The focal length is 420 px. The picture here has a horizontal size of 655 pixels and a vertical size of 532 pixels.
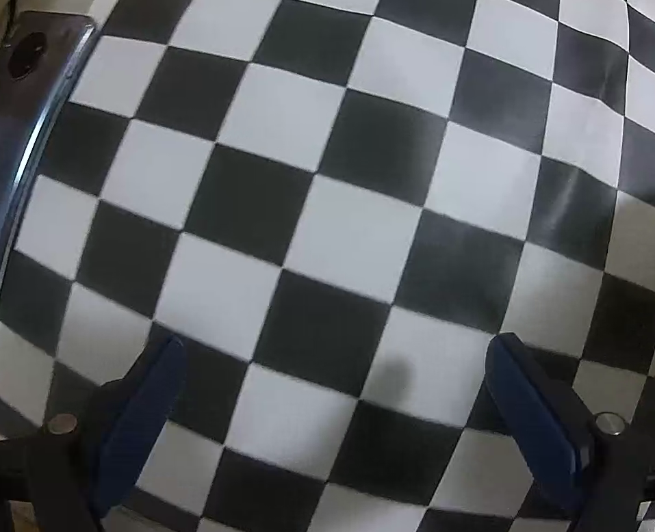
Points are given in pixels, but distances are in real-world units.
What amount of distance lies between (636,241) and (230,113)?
0.663 ft

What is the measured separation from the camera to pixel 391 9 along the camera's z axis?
0.568ft

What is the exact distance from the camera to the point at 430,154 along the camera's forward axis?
0.557 feet

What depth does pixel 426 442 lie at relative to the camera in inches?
6.48

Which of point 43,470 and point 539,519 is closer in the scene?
point 43,470

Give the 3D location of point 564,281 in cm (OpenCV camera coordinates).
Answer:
(10.4, 0.9, 16.5)

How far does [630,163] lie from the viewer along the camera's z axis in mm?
166

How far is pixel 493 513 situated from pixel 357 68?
21.6cm

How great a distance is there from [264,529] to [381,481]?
59 mm

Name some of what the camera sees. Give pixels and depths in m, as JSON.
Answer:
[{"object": "phone", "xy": [9, 152], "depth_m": 0.173}, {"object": "cloth", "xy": [330, 96], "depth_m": 0.172}]

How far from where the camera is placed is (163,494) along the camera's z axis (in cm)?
16.7

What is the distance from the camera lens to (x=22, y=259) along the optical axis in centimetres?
17.6

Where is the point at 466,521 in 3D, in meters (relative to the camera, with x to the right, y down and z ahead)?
(0.063, 0.121, 0.162)

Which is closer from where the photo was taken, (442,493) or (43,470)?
(43,470)

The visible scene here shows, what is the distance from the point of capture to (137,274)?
0.173 meters

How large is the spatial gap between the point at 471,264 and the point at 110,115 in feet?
0.596

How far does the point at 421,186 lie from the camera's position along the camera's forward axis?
16.9cm
